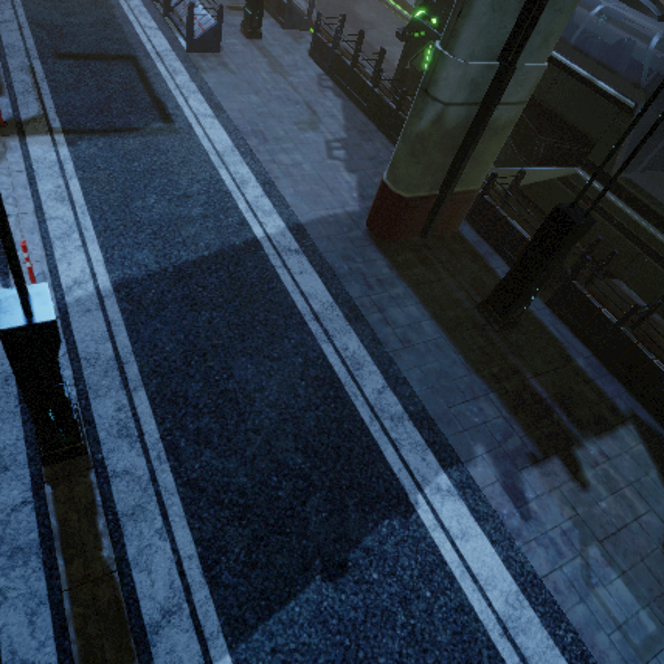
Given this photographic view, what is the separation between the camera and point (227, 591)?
5479mm

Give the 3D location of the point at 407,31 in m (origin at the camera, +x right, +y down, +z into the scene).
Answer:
(2.04, -8.33, 13.73)

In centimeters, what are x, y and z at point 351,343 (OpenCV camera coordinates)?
(30, 18, 829)

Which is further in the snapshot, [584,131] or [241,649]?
[584,131]

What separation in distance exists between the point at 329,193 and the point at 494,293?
4.22 meters

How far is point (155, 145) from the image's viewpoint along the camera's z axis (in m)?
10.5

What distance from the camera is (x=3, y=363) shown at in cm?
646

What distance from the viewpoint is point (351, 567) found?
6.02 metres

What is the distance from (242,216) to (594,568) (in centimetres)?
805

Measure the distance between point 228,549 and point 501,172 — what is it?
10460mm

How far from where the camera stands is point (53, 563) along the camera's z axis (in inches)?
205

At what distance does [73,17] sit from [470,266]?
13030mm

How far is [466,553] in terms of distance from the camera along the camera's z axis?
6.52m

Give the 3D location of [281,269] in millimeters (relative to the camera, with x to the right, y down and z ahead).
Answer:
(-946, -1158, 9011)

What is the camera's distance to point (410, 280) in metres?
9.74

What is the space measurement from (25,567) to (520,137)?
12.2m

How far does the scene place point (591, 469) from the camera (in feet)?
26.0

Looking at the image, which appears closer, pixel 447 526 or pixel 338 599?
pixel 338 599

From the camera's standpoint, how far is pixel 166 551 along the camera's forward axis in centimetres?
556

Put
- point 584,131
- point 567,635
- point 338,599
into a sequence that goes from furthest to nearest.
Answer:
point 584,131, point 567,635, point 338,599

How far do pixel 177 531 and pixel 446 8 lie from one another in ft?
43.7

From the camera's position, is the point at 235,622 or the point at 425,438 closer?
the point at 235,622

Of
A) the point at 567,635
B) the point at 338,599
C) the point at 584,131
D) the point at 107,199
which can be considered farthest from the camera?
the point at 584,131
